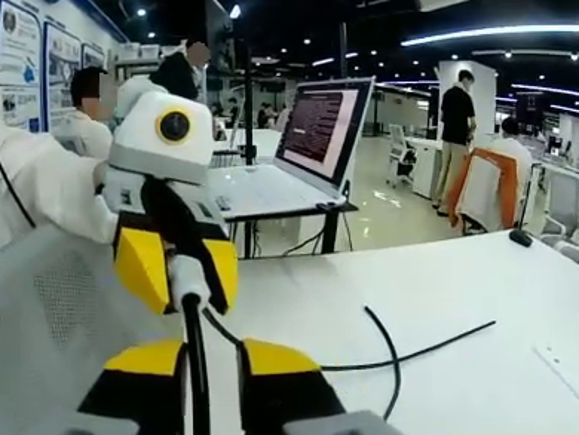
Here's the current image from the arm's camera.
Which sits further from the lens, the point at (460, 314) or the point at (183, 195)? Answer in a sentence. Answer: That would be the point at (460, 314).
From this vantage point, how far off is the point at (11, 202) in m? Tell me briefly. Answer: Roughly 0.217 m.
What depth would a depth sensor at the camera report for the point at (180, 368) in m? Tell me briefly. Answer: About 0.084 m.
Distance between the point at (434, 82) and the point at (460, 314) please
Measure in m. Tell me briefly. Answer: Looks like 5.661 m.
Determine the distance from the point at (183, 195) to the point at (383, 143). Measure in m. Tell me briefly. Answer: Just about 5.393 m.
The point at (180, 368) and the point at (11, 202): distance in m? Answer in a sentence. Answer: It's about 0.280 m.
